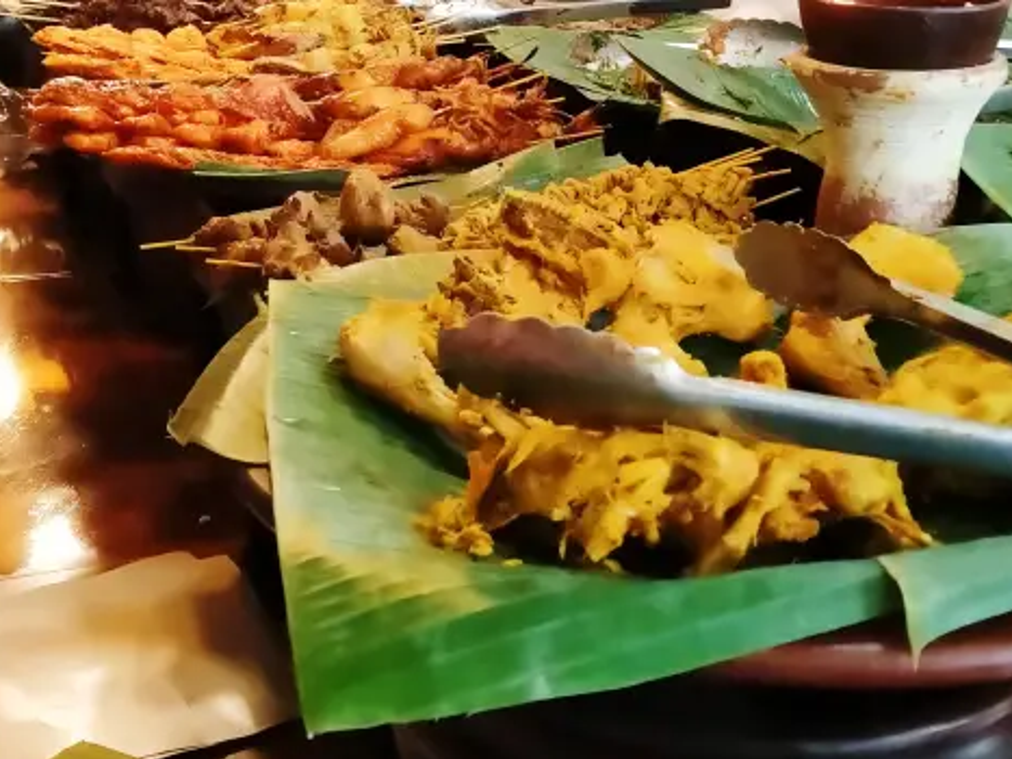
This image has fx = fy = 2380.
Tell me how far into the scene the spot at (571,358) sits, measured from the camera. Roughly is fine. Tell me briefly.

The depth of the spot at (571,358) is 77 centimeters.

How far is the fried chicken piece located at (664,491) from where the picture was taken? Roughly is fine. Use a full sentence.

The camera is separated from the fried chicken piece located at (664,491) by 82 centimeters.

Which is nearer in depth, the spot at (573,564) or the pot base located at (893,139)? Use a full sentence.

Comparing the spot at (573,564) and the pot base located at (893,139), the smaller distance from the camera belongs to the spot at (573,564).

